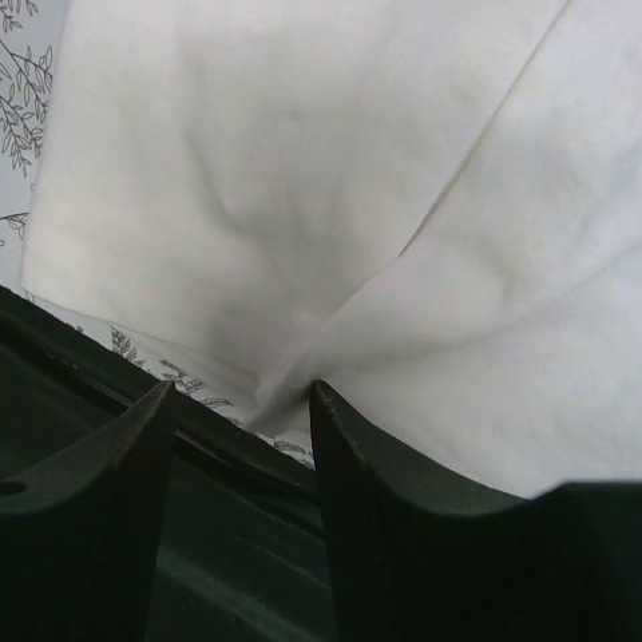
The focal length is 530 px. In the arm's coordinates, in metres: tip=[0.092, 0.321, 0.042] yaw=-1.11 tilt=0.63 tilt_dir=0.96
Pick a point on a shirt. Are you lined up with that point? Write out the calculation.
Shirt: pixel (260, 187)
Spot straight below the gripper: (271, 357)
Error right in the picture ≈ -0.004 m
Error up in the picture ≈ 0.055 m
Picture right, in the arm's axes = (cos(yaw), sin(yaw)) = (cos(-1.11), sin(-1.11)) = (0.445, -0.896)
Picture up, in the arm's axes = (-sin(yaw), cos(yaw)) = (0.896, 0.445)
Move = error right × picture right + error up × picture up = -0.004 × (0.445, -0.896) + 0.055 × (0.896, 0.445) = (0.048, 0.028) m
Goal = tip + move = (0.092, 0.321) + (0.048, 0.028) = (0.140, 0.349) m
Length of the move = √(0.048² + 0.028²) = 0.056 m
Lined up (within 0.02 m)? 0.056 ≥ 0.02, so no
